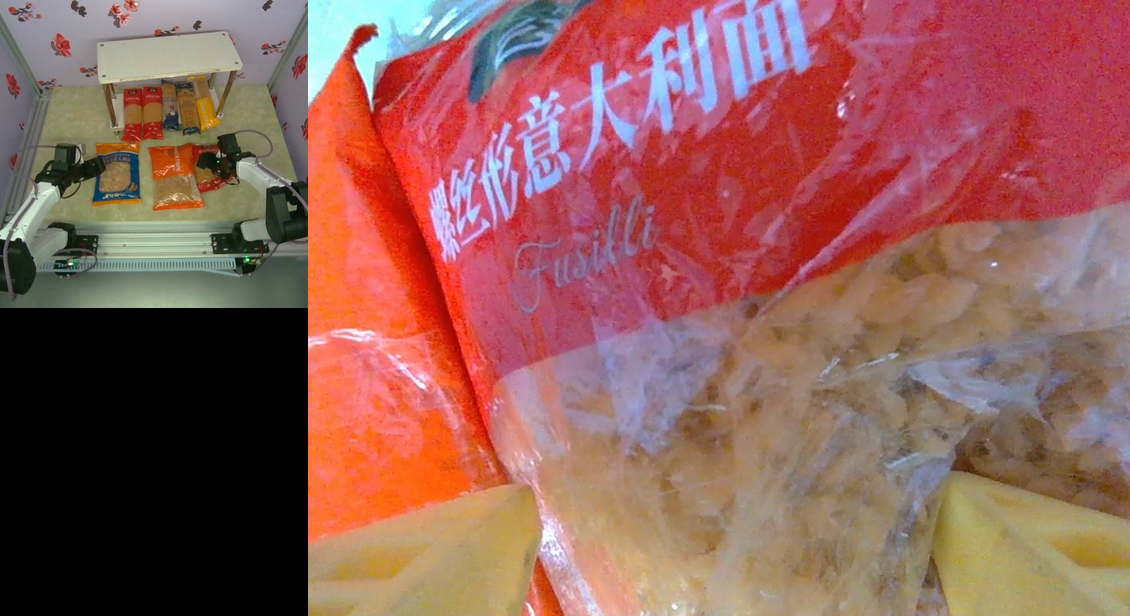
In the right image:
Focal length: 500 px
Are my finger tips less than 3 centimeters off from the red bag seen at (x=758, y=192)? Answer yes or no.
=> no
